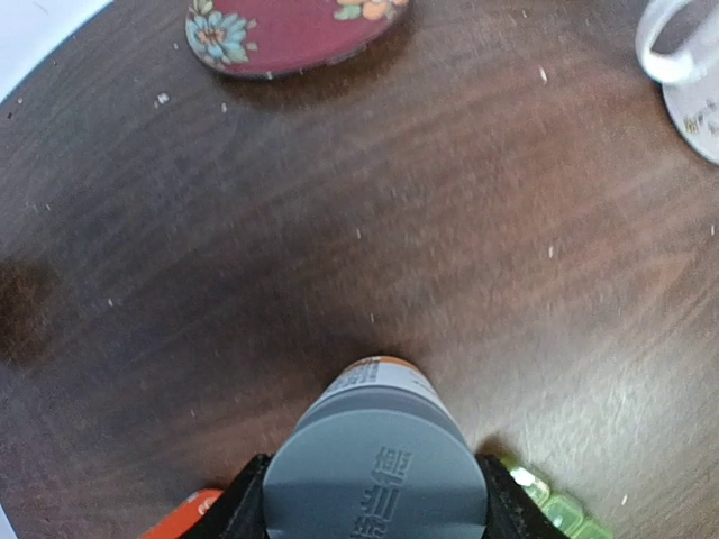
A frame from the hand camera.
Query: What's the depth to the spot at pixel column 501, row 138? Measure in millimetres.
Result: 194 millimeters
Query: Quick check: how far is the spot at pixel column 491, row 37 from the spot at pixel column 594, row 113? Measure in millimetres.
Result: 81 millimeters
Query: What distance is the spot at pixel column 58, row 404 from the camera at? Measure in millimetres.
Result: 204 millimeters
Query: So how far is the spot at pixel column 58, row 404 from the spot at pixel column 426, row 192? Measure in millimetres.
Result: 294 millimeters
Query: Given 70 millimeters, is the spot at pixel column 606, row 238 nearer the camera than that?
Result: No
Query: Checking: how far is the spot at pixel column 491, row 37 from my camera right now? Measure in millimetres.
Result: 200 millimeters
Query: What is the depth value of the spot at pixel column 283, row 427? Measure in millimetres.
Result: 190 millimeters
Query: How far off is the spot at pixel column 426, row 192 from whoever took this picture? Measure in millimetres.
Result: 195 millimeters
